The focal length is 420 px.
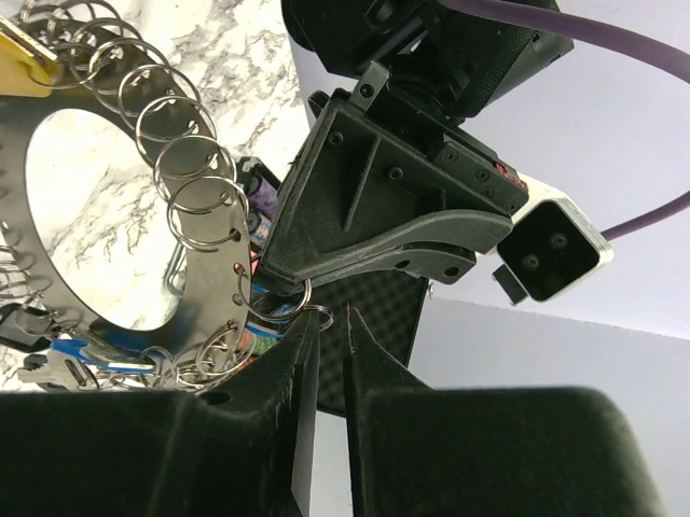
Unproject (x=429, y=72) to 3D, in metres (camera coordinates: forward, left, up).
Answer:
(0.246, -0.048, 0.110)

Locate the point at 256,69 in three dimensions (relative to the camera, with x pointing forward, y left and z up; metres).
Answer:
(0.573, 0.125, 0.261)

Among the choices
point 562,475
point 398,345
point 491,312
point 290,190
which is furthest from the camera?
point 491,312

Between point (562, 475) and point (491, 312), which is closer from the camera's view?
point (562, 475)

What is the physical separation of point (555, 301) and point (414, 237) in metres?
0.775

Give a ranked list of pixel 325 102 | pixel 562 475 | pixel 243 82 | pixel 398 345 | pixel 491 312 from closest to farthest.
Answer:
pixel 562 475 < pixel 325 102 < pixel 243 82 < pixel 398 345 < pixel 491 312

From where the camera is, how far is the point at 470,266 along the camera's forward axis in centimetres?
21.0

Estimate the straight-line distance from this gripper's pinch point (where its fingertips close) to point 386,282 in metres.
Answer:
0.581

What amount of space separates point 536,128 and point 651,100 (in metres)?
0.140

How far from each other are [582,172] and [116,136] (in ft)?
2.050

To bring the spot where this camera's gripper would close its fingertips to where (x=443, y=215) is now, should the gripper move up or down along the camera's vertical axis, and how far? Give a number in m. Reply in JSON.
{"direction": "up", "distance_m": 0.038}

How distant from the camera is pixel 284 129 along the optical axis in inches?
25.92

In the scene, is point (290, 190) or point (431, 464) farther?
point (290, 190)

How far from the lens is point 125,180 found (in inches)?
16.47

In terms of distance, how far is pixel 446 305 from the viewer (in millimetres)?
936

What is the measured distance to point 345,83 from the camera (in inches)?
26.72

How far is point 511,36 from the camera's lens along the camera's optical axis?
21.2 centimetres

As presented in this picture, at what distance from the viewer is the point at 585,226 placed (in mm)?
209

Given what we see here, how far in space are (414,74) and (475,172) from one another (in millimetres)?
89

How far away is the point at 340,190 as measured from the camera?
16.6 centimetres

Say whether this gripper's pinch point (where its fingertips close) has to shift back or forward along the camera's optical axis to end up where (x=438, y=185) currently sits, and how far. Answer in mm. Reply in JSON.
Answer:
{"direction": "forward", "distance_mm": 39}

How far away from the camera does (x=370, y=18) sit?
23.4cm

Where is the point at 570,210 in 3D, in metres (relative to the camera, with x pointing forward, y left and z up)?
(0.213, -0.113, 0.025)

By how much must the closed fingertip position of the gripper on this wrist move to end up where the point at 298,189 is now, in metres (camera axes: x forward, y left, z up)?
(0.004, 0.012, 0.045)

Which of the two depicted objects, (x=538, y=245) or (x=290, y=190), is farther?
(x=538, y=245)

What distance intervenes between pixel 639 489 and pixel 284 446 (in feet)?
0.191

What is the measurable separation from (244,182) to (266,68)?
18.4 centimetres
